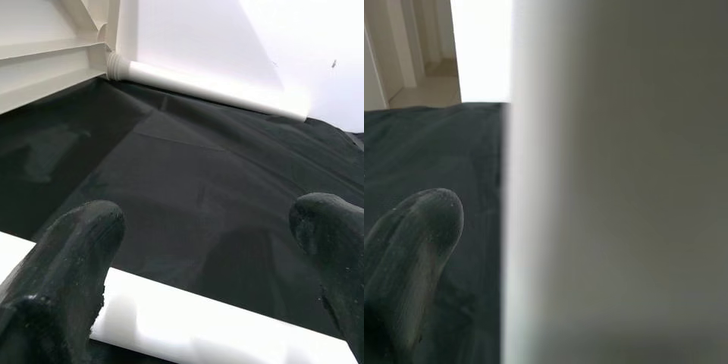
Measured from the camera, the surface at x=709, y=345 is 50 mm away.
The image puts the surface at x=366, y=145 at a depth of 410 mm.
Looking at the surface at x=725, y=76 and the surface at x=568, y=109, what sits nearer the lens is the surface at x=725, y=76.
The camera depth at the surface at x=412, y=305 is 64 mm.
In the real scene, the surface at x=412, y=305 and the surface at x=707, y=279 are separated by 58 mm, point to point.
The surface at x=707, y=279 is at a depth of 54 mm.
Seen from the camera, the surface at x=672, y=51 lies at a depth of 68 mm.
